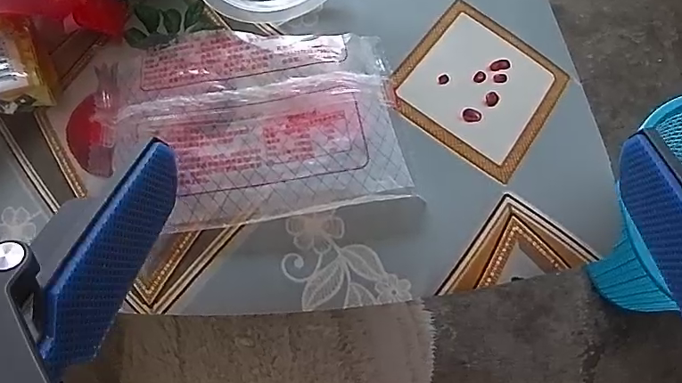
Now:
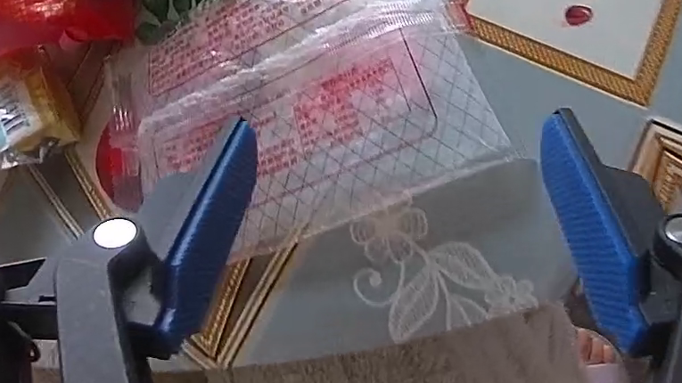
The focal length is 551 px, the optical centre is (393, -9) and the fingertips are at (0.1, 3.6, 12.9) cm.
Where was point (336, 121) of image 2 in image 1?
[295, 144]
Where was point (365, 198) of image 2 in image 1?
[303, 201]
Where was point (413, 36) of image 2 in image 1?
[361, 100]
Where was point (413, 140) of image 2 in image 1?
[349, 168]
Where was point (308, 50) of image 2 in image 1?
[282, 90]
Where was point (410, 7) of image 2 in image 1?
[361, 80]
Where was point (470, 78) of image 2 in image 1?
[393, 138]
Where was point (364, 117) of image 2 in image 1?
[316, 146]
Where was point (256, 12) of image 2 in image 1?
[246, 51]
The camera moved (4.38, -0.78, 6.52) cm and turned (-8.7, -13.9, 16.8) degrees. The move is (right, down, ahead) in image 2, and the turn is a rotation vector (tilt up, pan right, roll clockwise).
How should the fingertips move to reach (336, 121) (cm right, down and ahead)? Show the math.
Same point in image 1: (295, 144)
Lens distortion: small
Corrected for the turn = (295, 144) rotated by (8.7, 13.9, -16.8) degrees = (464, 59)
Shift in x = 464 - 336 = 128 px
Pixels from centre = 464 - 393 = 71 px
Depth = (focal length × move right - pixels from centre × move ahead) / shift = (551 × 4.38 - 71 × 6.52) / 128 = (2413.38 - 462.92) / 128 = 1950.46 / 128 = 15.2 cm
Right of the camera = (x - centre x) × depth / focal length = (336 - 393) × 15.2 / 551 = -1.6 cm
Down from the camera = (y - centre y) × depth / focal length = (121 - (-9)) × 15.2 / 551 = 3.6 cm
From the fingertips = (right, down, depth) - fingertips = (-1.6, 3.6, 15.2) - (0.1, 3.6, 12.9) = (-1.7, 0.0, 2.3) cm
Is that point where the fingertips would close? no
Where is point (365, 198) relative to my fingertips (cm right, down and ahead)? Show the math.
Same point in image 1: (303, 201)
Lens distortion: large, but it mostly cancels out here
Corrected for the turn = (303, 201) rotated by (8.7, 13.9, -16.8) degrees = (487, 108)
Shift in x = 487 - 365 = 122 px
Pixels from centre = 487 - 393 = 94 px
Depth = (focal length × move right - pixels from centre × move ahead) / shift = (551 × 4.38 - 94 × 6.52) / 122 = (2413.38 - 612.88) / 122 = 1800.5 / 122 = 14.8 cm
Right of the camera ≈ -0.8 cm
Down from the camera ≈ 5.9 cm
From the fingertips = (right, down, depth) - fingertips = (-0.8, 5.9, 14.8) - (0.1, 3.6, 12.9) = (-0.9, 2.3, 1.9) cm
Is that point where the fingertips would close? no
